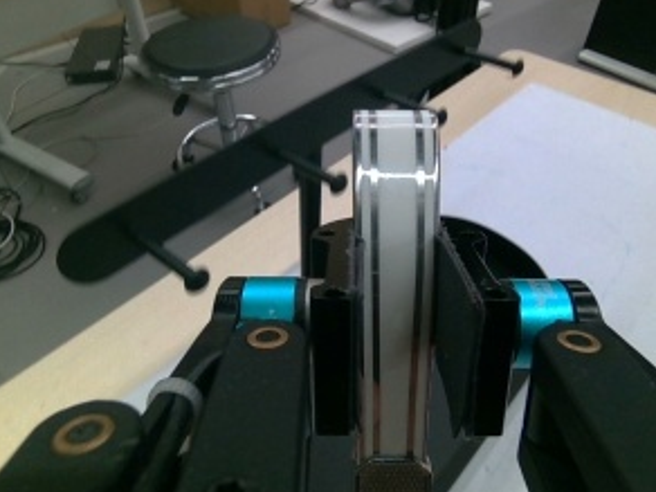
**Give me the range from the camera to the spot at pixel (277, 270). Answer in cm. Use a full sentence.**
The spot at pixel (277, 270) has a depth from the camera of 42.0cm.

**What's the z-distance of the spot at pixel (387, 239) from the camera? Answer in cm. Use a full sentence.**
The spot at pixel (387, 239) has a depth from the camera of 9.0cm.

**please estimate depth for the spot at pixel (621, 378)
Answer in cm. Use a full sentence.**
Measured from the camera, the spot at pixel (621, 378) is 6.1cm away.

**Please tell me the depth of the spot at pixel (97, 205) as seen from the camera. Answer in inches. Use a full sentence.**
Seen from the camera, the spot at pixel (97, 205) lies at a depth of 56.0in.

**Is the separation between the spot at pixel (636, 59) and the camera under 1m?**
No

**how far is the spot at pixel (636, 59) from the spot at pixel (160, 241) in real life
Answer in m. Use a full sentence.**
The straight-line distance between the spot at pixel (160, 241) and the spot at pixel (636, 59) is 2.194m.

